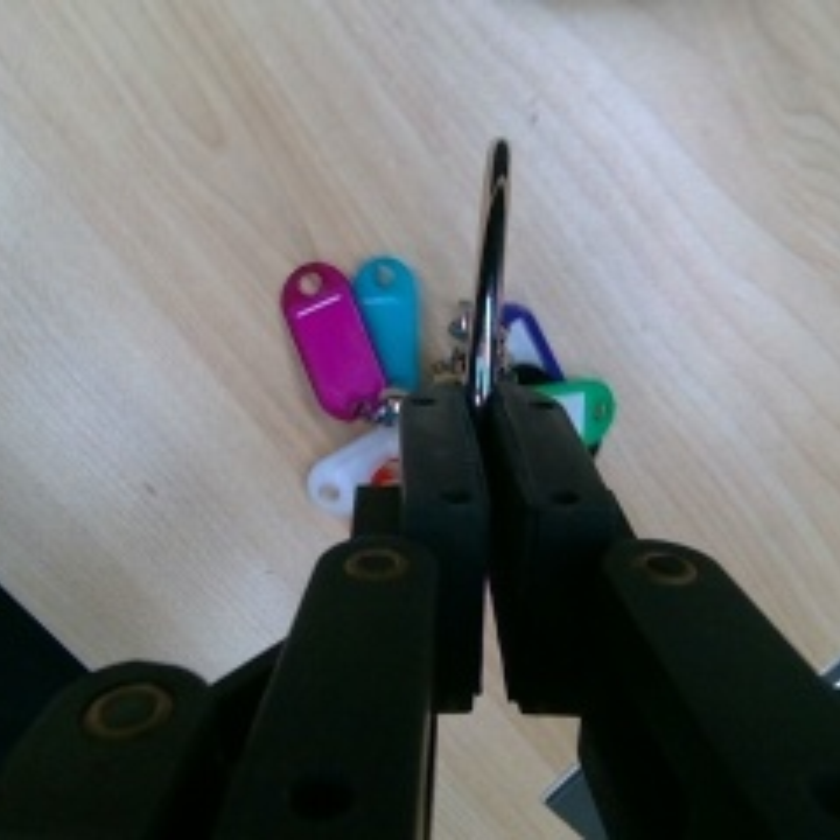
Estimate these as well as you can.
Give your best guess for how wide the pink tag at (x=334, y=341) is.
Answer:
Something like 1.8 centimeters.
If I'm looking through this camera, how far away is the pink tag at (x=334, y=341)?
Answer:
Roughly 21.9 centimeters.
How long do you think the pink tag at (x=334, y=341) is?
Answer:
Looks like 4.6 centimeters.
